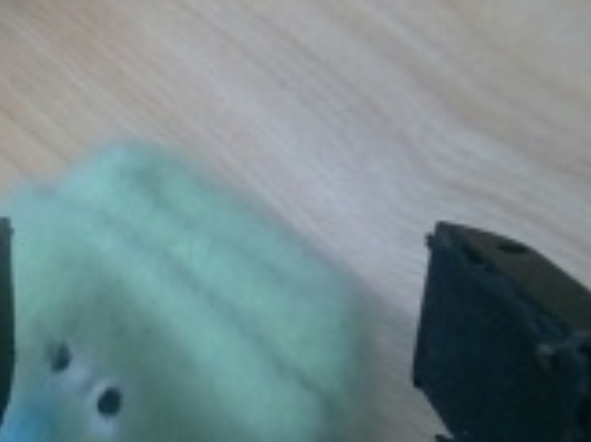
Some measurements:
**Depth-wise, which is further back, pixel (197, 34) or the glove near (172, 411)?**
Looks like pixel (197, 34).

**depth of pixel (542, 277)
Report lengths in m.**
About 0.09 meters from the camera.

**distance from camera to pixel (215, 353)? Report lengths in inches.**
The camera is 5 inches from pixel (215, 353).

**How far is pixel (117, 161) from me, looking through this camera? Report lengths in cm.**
Maybe 18 centimeters.

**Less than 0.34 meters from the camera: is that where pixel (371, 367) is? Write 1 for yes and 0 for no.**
1

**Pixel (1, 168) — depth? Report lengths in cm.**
It's about 18 centimeters away.

